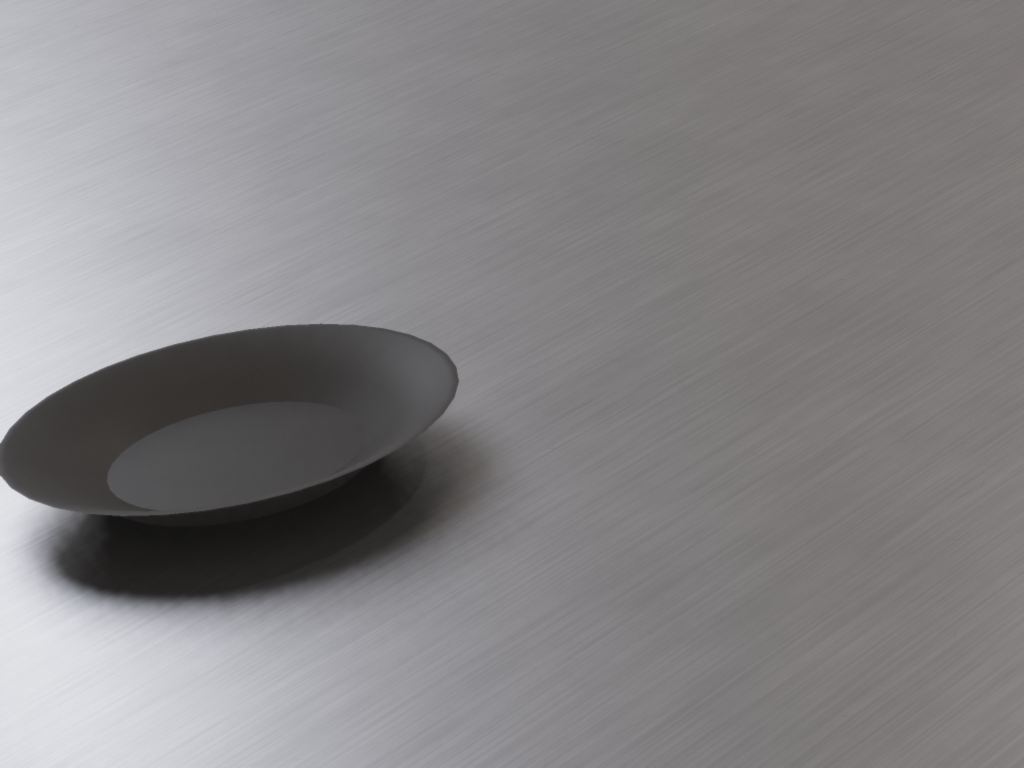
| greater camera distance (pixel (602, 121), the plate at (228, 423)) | pixel (602, 121) |
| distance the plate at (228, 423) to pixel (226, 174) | 32 cm |
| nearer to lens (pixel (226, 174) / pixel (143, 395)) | pixel (143, 395) |
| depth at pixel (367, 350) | 106 cm |
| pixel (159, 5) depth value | 166 cm |
